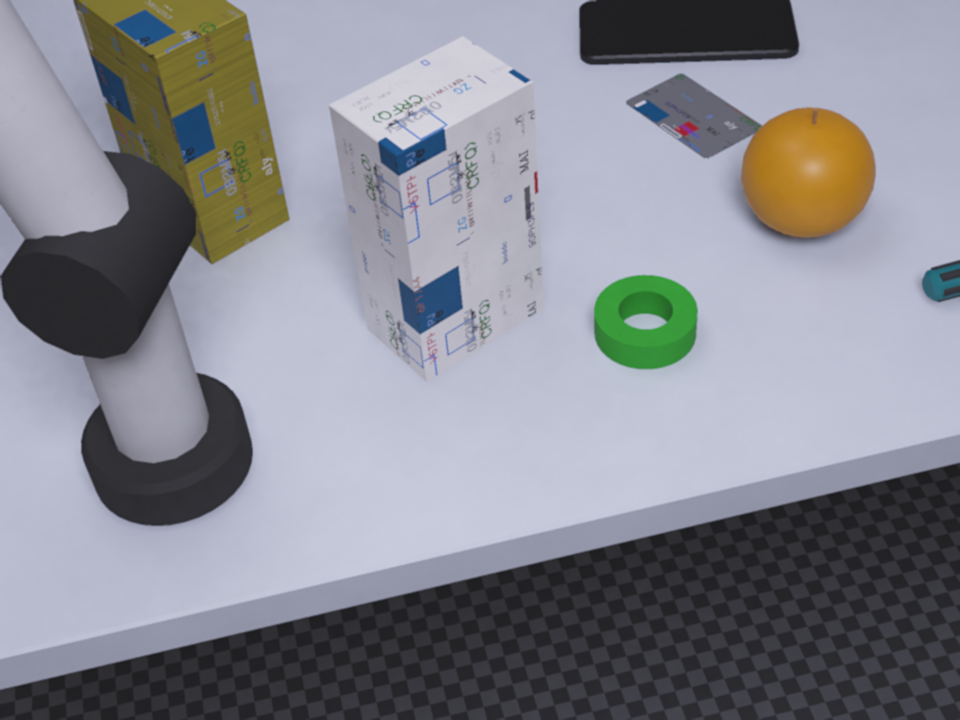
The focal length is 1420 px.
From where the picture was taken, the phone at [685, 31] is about 1.052 m away.
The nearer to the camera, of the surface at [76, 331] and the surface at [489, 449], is the surface at [76, 331].
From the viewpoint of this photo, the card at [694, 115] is 0.993 m away.
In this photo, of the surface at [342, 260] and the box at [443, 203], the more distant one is the surface at [342, 260].
